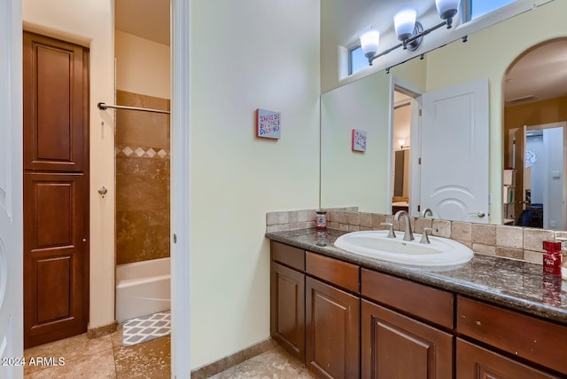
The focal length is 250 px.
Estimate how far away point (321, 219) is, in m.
2.01
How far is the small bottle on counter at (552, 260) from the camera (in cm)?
98.0
